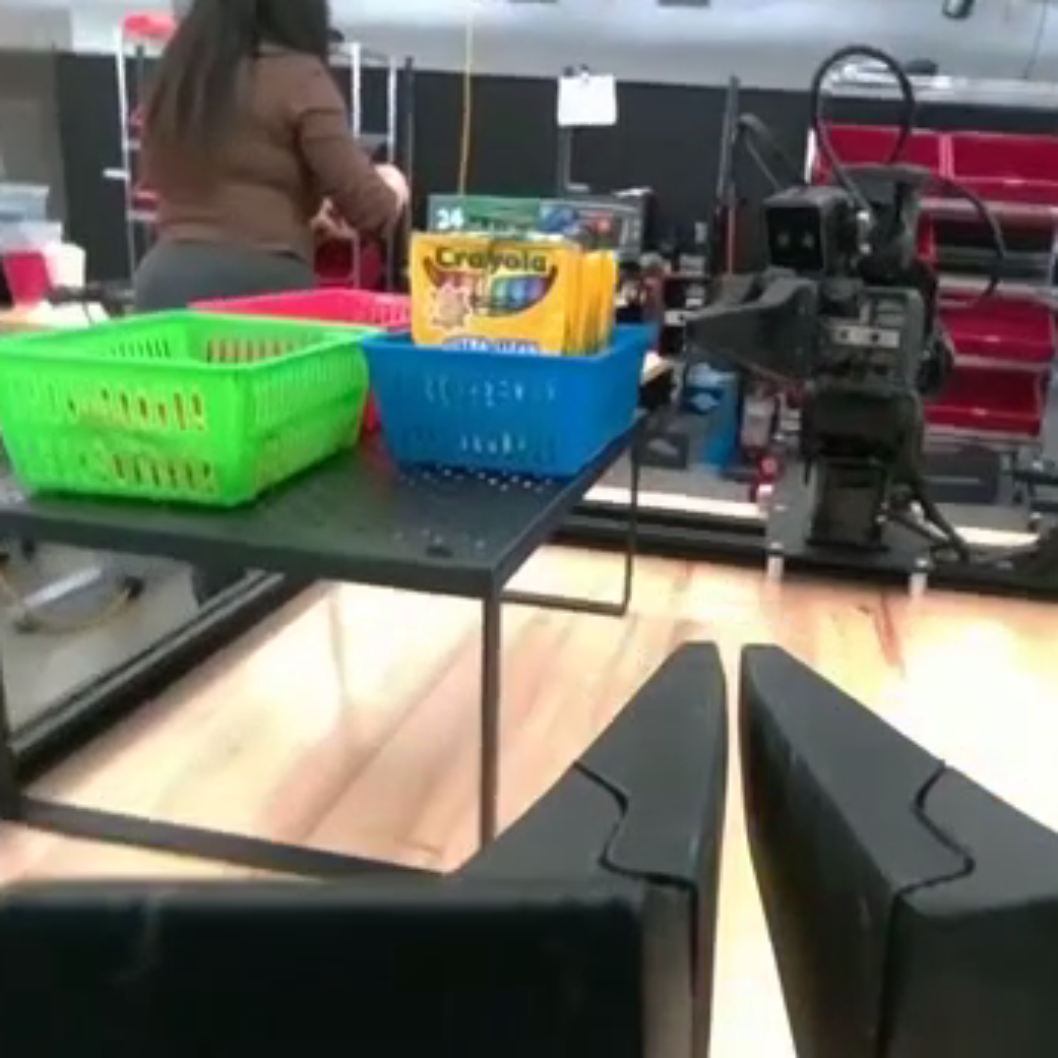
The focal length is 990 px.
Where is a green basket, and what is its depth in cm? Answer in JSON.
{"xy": [160, 407], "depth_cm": 35.6}
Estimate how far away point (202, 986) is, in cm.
3.5
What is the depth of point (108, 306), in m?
2.35
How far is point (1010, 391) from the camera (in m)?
4.04
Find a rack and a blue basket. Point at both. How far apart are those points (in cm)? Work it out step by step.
Rack: at (1025, 169), depth ~ 391.7 cm
Blue basket: at (486, 410), depth ~ 43.8 cm
Difference in the image plane ~ 209.5 cm
Depth difference = 391.7 - 43.8 = 347.9 cm
Total distance = sqrt(difference in the image plane**2 + depth difference**2) = sqrt(209.5**2 + 347.9**2) = 406.1 cm
